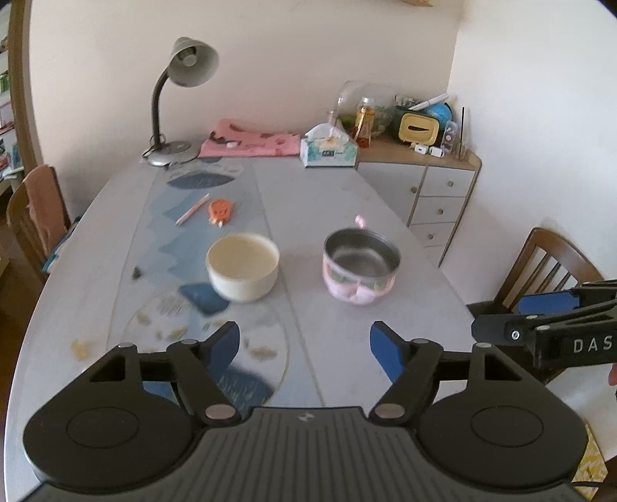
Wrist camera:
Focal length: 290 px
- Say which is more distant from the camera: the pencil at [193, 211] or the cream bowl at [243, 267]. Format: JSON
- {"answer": "pencil"}
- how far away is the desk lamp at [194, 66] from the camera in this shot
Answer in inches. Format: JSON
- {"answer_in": 24.4}
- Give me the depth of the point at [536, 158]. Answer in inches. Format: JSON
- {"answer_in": 30.0}
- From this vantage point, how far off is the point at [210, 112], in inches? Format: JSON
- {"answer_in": 38.4}
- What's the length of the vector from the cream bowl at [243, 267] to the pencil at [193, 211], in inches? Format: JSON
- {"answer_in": 9.4}
